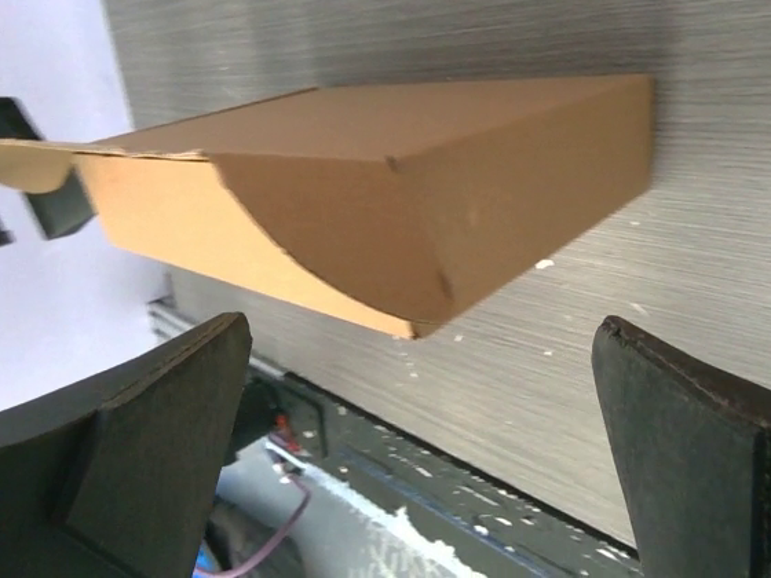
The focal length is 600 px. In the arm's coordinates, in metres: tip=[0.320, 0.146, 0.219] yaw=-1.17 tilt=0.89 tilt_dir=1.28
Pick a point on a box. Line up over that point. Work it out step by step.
Box: at (364, 200)
Spot straight below the gripper: (708, 185)
Error right in the picture ≈ -0.029 m
Error up in the picture ≈ 0.026 m, after correcting for the viewing angle (in raw pixels, the point is below the landing spot)
Picture right, in the arm's axes = (cos(yaw), sin(yaw)) = (cos(-1.17), sin(-1.17)) = (0.390, -0.921)
Picture up, in the arm's axes = (-sin(yaw), cos(yaw)) = (0.921, 0.390)
Move = error right × picture right + error up × picture up = -0.029 × (0.390, -0.921) + 0.026 × (0.921, 0.390) = (0.013, 0.037) m
Target = tip + move = (0.320, 0.146) + (0.013, 0.037) = (0.333, 0.183) m
Distance to move = √(0.013² + 0.037²) = 0.039 m
Lined up before the move (within 0.02 m)? 0.039 ≥ 0.02, so no
